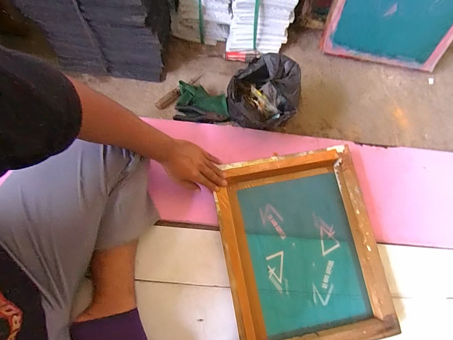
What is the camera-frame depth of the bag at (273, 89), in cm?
66.3
